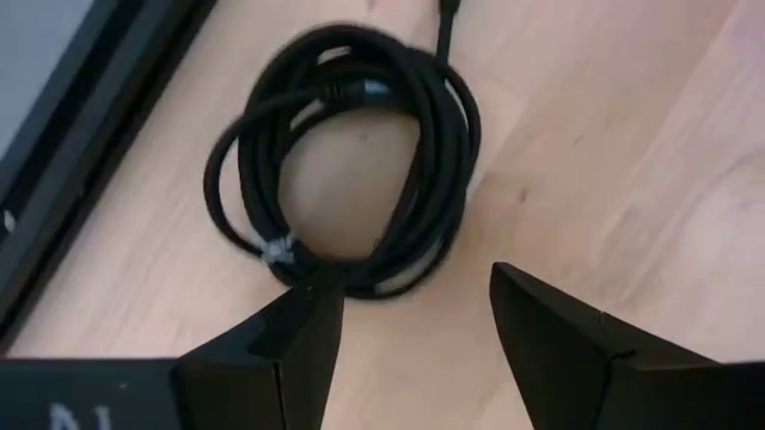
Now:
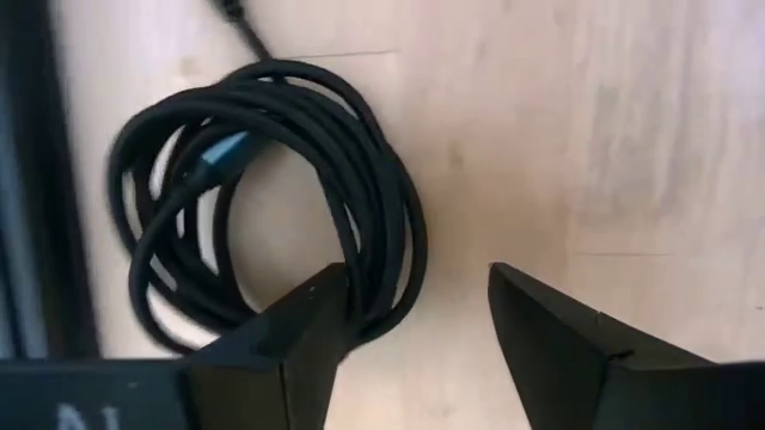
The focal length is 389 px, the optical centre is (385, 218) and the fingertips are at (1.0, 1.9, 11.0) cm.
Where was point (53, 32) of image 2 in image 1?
out of view
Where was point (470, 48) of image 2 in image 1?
[573, 131]
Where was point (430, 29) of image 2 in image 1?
[557, 103]
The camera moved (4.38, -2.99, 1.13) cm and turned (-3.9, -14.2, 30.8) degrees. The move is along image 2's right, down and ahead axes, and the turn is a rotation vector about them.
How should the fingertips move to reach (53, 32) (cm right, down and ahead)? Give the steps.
Same point in image 1: out of view, so can't triangulate
Depth by eye ~ 11.6 cm
Right of the camera ~ -10.1 cm
Down from the camera ~ -5.6 cm
Offset = (right, down, depth) - fingertips = (-10.1, -5.6, 11.6) - (1.0, 1.9, 11.0) = (-11.1, -7.5, 0.6) cm
Would closing now pinch that exact spot? no
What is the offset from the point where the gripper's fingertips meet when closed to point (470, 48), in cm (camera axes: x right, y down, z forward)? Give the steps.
Same point in image 1: (573, 131)
Lens distortion: small
Corrected for the turn = (573, 131) rotated by (3.9, 14.2, -30.8) degrees = (616, -40)
Disparity in x = 616 - 470 = 146 px
Pixels from centre = 616 - 385 = 231 px
Depth = (focal length * move right - pixels from centre * move ahead) / disparity = (389 * 4.38 - 231 * 1.13) / 146 = (1703.82 - 261.03) / 146 = 1442.79 / 146 = 9.9 cm
Right of the camera = (x - centre x) * depth / focal length = (470 - 385) * 9.9 / 389 = 2.2 cm
Down from the camera = (y - centre y) * depth / focal length = (48 - 218) * 9.9 / 389 = -4.3 cm
Offset = (right, down, depth) - fingertips = (2.2, -4.3, 9.9) - (1.0, 1.9, 11.0) = (1.2, -6.2, -1.1) cm
Would closing now pinch that exact spot? no
